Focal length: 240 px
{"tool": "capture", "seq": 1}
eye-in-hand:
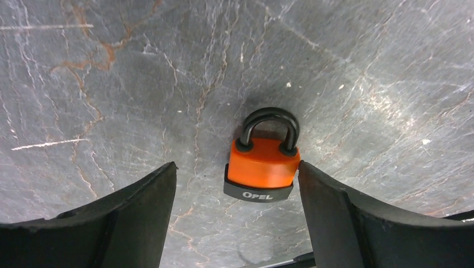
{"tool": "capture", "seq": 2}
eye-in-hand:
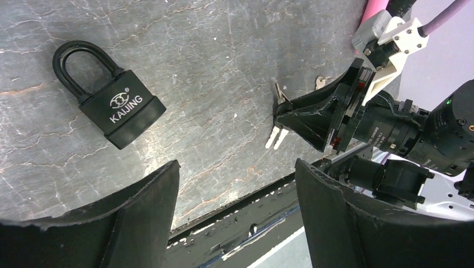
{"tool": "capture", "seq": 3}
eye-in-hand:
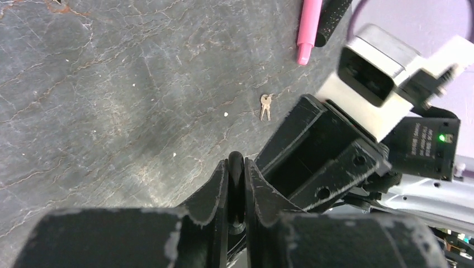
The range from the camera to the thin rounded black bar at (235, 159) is 6 in.
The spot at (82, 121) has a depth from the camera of 9 in.
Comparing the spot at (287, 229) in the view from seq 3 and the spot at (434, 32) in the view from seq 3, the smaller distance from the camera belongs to the spot at (287, 229) in the view from seq 3.
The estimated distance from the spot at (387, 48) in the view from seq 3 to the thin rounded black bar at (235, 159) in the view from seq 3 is 4 in.
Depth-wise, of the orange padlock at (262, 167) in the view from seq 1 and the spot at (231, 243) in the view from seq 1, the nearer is the orange padlock at (262, 167) in the view from seq 1.
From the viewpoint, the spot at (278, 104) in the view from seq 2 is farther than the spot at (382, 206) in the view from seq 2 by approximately 11 in.
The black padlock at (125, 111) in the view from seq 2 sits 8 in from the camera.
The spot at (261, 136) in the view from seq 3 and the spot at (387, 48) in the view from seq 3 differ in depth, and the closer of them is the spot at (387, 48) in the view from seq 3.
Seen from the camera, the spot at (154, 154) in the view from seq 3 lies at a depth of 11 in.
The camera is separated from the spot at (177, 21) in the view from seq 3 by 12 in.
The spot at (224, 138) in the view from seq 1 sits 6 in from the camera.
